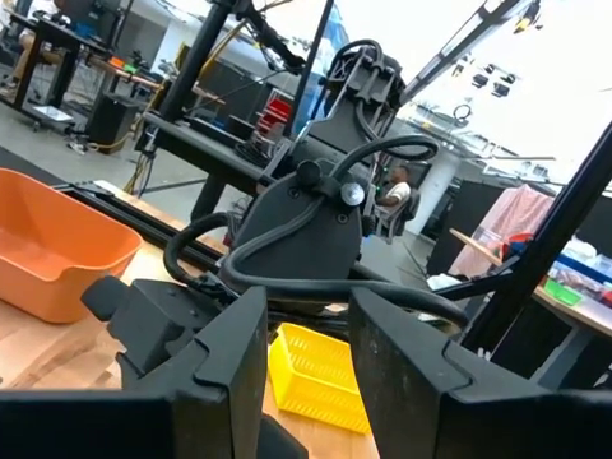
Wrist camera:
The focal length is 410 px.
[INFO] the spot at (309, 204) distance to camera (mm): 215
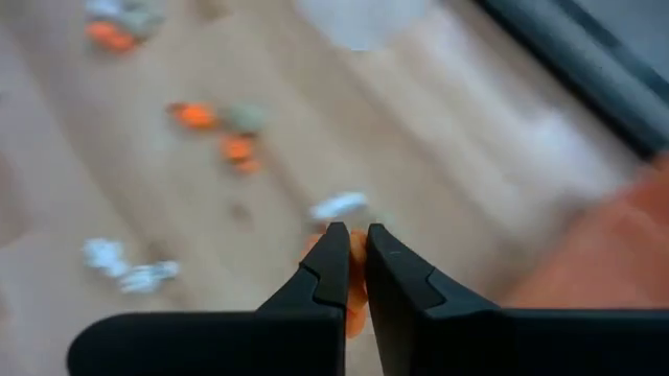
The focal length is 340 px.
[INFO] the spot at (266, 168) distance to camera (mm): 267
